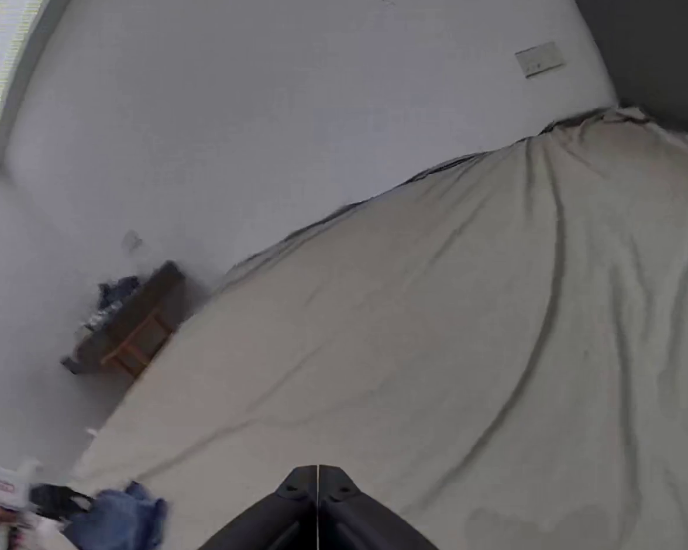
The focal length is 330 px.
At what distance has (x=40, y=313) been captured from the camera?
5.304 feet

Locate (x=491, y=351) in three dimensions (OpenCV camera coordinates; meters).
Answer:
(0.189, 0.091, 0.391)

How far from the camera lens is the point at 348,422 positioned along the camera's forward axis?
0.411 m

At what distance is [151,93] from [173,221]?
2.237ft

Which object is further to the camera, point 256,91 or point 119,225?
point 119,225

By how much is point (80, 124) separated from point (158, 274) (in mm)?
1020

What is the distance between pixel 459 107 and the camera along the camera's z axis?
3.603ft

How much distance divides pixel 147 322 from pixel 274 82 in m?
1.266

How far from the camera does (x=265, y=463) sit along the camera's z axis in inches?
16.16

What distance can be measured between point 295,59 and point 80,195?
1561 mm

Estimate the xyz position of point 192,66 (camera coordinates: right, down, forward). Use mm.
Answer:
(-611, -922, 1168)

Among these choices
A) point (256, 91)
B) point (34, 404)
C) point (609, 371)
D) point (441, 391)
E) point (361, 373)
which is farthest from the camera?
point (34, 404)

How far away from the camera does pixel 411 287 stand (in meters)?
0.623

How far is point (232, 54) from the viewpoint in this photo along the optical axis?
112.6cm

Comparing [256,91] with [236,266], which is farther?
[236,266]

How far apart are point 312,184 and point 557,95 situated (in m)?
1.041

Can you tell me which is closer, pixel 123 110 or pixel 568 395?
pixel 568 395

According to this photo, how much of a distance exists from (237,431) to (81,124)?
1907 mm

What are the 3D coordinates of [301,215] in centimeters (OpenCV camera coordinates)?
(-18.5, -27.0, 146.9)

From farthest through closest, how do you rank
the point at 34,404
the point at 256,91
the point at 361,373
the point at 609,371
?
the point at 34,404 → the point at 256,91 → the point at 361,373 → the point at 609,371

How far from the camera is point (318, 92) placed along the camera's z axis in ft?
3.850

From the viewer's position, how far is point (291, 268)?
111.9 cm

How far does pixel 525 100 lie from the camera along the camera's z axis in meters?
1.018
